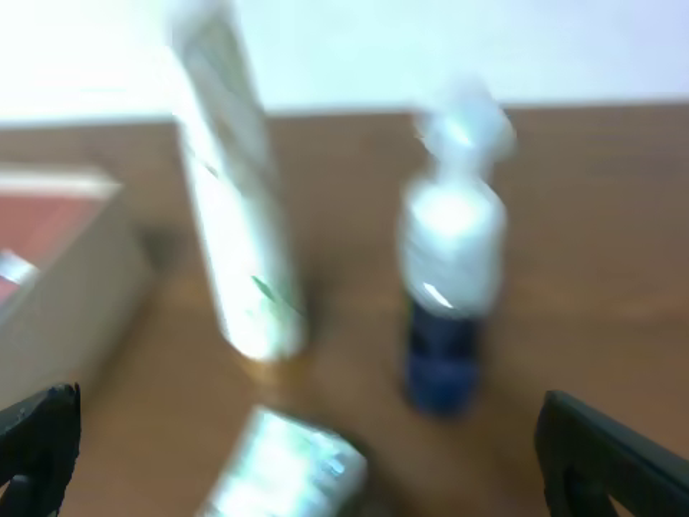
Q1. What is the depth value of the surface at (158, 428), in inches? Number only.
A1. 10.5

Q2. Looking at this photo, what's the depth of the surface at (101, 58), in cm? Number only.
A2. 57.9

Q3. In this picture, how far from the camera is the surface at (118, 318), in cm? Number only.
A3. 32.8

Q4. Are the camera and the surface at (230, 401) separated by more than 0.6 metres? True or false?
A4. False

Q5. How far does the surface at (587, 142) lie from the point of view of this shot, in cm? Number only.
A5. 50.9

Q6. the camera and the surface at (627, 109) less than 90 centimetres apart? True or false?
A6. True

